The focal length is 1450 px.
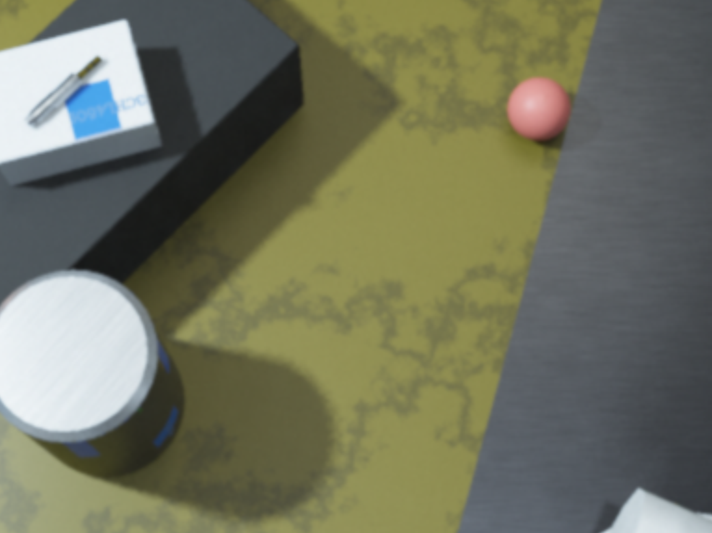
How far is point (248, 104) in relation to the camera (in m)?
0.685

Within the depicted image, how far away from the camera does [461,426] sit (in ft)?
2.309

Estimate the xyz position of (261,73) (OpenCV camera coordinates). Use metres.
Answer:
(-0.044, -0.090, 0.678)

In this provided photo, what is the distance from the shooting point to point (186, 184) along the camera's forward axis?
2.282ft

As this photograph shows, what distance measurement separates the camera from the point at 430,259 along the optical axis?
72.8 cm

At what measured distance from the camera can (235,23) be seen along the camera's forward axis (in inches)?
27.00

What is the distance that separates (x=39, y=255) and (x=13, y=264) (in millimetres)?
12

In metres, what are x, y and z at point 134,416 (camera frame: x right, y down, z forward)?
(-0.093, 0.063, 0.605)

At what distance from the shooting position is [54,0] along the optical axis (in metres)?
0.768

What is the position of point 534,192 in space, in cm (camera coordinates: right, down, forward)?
(9.1, -3.8, 73.8)

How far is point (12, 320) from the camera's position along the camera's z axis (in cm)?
60.5

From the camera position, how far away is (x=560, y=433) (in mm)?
703

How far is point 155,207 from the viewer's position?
683mm
